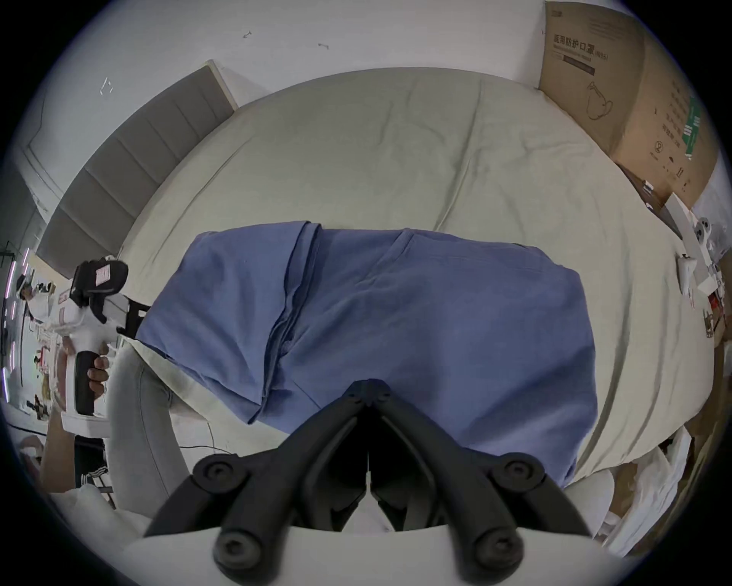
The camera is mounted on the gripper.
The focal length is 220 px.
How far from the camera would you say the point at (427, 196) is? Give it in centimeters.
21.0 cm
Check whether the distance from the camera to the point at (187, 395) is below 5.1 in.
no
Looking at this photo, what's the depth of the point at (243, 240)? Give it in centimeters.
18.7 cm
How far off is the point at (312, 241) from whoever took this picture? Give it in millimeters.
179 mm
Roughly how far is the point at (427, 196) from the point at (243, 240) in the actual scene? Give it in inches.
7.6 in
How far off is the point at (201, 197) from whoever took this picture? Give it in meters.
0.321 m
